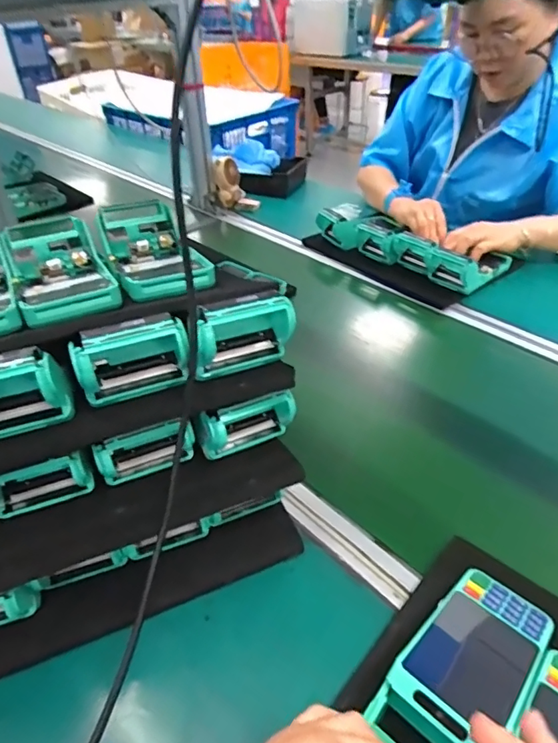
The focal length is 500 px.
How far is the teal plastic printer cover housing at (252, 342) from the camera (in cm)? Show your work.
Opposite edges: (197, 343), (296, 324)
Physical size ≈ 7.7 cm
Apparent size = sqrt((296 - 197)^2 + (343 - 324)^2) = 101 px
Distance = focal length * physical size / apparent size = 500 * 7.7 / 101 = 38.1 cm
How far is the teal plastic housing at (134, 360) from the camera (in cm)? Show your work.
Opposite edges: (73, 374), (188, 345)
Physical size ≈ 8.4 cm
Apparent size = sqrt((188 - 73)^2 + (374 - 345)^2) = 119 px
Distance = focal length * physical size / apparent size = 500 * 8.4 / 119 = 35.3 cm
